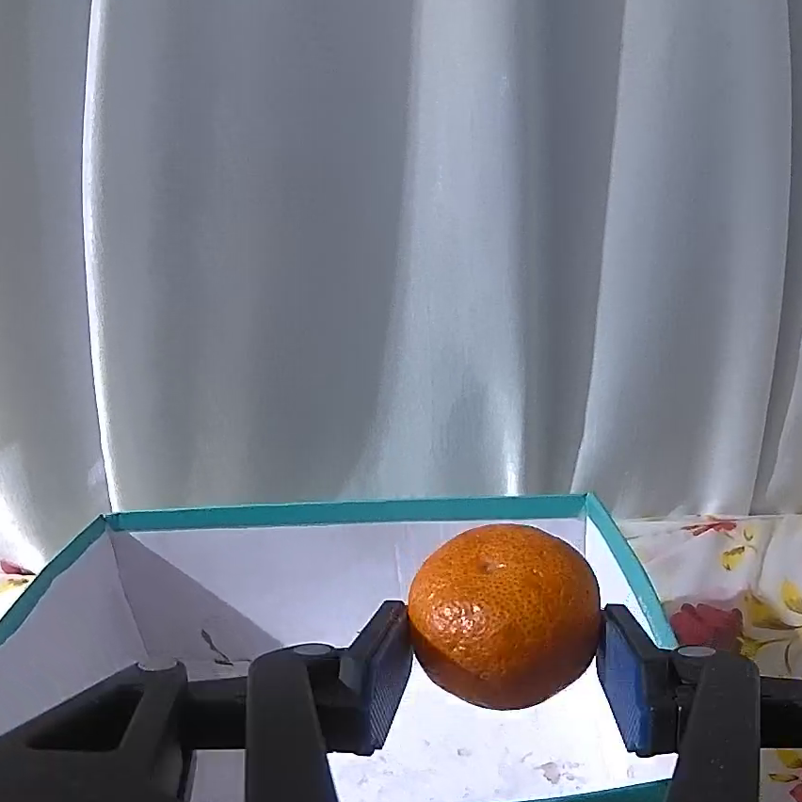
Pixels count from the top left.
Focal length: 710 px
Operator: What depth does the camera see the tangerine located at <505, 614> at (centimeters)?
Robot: 12.0 centimeters
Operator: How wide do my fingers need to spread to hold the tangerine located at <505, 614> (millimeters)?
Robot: 35 millimeters
